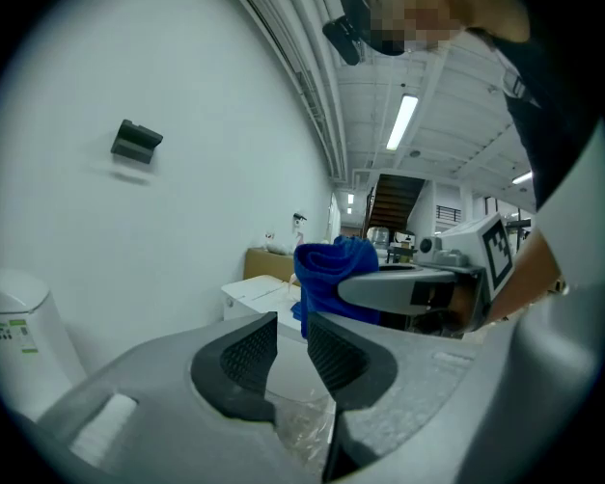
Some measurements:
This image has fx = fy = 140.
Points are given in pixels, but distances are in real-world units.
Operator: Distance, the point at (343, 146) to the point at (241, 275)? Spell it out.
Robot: two thousand six hundred sixty-one millimetres
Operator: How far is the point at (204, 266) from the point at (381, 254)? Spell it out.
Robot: three thousand eight hundred fifty-nine millimetres
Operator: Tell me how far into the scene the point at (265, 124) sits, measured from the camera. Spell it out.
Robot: one thousand forty-eight millimetres
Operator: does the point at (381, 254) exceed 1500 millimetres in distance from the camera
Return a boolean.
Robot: true
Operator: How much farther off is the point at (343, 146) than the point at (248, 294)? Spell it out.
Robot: one thousand six hundred eighty-eight millimetres
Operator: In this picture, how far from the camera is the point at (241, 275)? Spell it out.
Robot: one thousand sixty-two millimetres
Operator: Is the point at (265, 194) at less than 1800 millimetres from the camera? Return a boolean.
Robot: true
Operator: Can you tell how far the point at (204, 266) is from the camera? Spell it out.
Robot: seven hundred thirty-one millimetres
